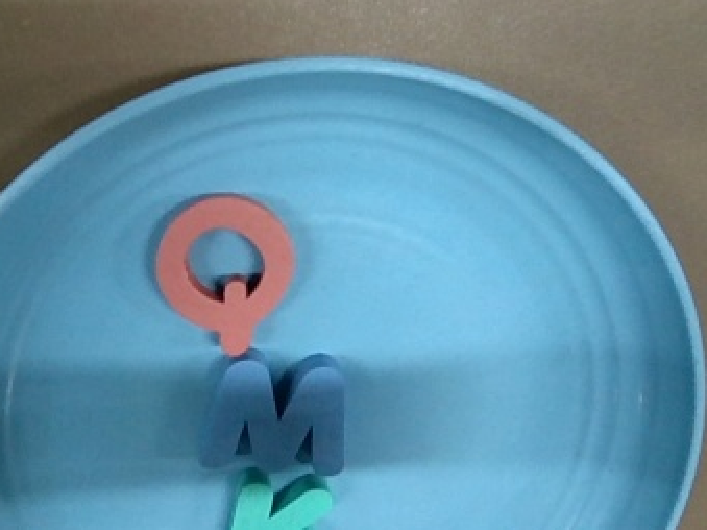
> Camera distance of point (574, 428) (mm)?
225
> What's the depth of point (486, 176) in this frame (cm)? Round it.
20
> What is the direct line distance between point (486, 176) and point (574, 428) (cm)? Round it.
8
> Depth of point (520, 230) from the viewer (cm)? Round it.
20
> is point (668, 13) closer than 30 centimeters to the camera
Yes
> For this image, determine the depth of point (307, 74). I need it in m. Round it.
0.17
